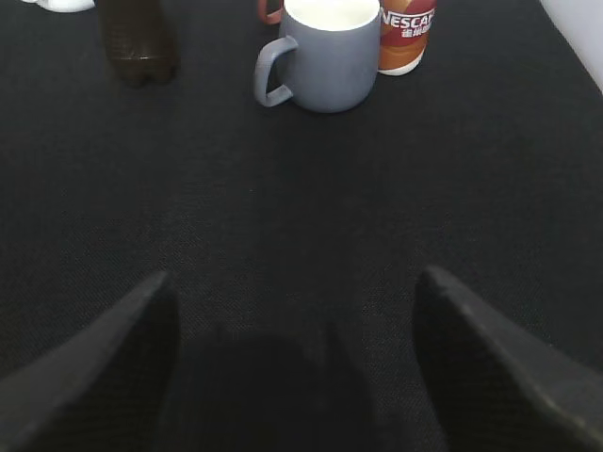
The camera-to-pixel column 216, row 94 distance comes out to 0.37 m.
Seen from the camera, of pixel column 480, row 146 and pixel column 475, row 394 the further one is pixel column 480, row 146.
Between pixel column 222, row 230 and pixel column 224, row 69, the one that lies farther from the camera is pixel column 224, row 69.
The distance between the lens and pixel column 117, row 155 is 0.33 m.
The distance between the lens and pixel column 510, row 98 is 0.37 m.
